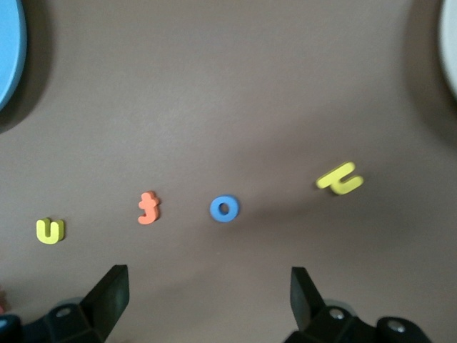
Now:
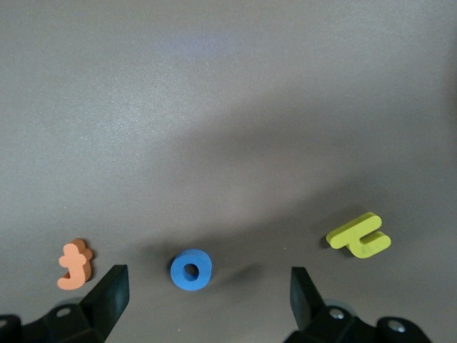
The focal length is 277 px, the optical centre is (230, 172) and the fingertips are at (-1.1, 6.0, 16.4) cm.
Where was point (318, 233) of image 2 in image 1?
[310, 178]
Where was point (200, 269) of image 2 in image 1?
[230, 207]
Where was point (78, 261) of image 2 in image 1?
[150, 204]
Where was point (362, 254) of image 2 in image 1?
[341, 191]
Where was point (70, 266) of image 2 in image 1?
[146, 208]
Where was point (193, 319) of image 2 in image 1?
[226, 243]
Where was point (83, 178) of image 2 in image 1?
[151, 150]
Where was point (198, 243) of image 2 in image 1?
[228, 190]
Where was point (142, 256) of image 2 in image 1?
[191, 200]
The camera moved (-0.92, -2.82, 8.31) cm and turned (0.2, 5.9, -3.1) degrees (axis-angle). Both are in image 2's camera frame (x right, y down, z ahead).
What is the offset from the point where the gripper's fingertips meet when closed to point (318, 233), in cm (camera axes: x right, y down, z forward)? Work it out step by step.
Match in image 1: (310, 178)
Lens distortion: small
With the camera's turn undone = (310, 178) rotated by (-0.2, -5.9, 3.1) degrees = (279, 182)
Parallax in y = 182 - 233 = -51 px
Pixels from centre = 182 - 172 = 10 px
Depth = (focal length * move down - pixels from centre * move ahead) / parallax = (277 * (-2.82) - 10 * 8.31) / (-51) = (-781.14 - 83.1) / (-51) = -864.24 / (-51) = 16.9 cm
Right of the camera = (x - centre x) * depth / focal length = (318 - 230) * 16.9 / 277 = 5.4 cm
Down from the camera = (y - centre y) * depth / focal length = (233 - 172) * 16.9 / 277 = 3.7 cm
Offset = (right, down, depth) - fingertips = (5.4, 3.7, 16.9) - (-1.1, 6.0, 16.4) = (6.5, -2.3, 0.5) cm
Between the fingers? no
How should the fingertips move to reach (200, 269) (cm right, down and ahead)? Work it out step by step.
Match in image 1: (230, 207)
Lens distortion: small
With the camera's turn undone = (230, 207) rotated by (-0.2, -5.9, 3.1) degrees = (199, 207)
Parallax in y = 207 - 269 = -62 px
Pixels from centre = 207 - 172 = 35 px
Depth = (focal length * move down - pixels from centre * move ahead) / parallax = (277 * (-2.82) - 35 * 8.31) / (-62) = (-781.14 - 290.85) / (-62) = -1071.99 / (-62) = 17.3 cm
Right of the camera = (x - centre x) * depth / focal length = (200 - 230) * 17.3 / 277 = -1.9 cm
Down from the camera = (y - centre y) * depth / focal length = (269 - 172) * 17.3 / 277 = 6.1 cm
Offset = (right, down, depth) - fingertips = (-1.9, 6.1, 17.3) - (-1.1, 6.0, 16.4) = (-0.8, 0.1, 0.9) cm
Between the fingers? maybe
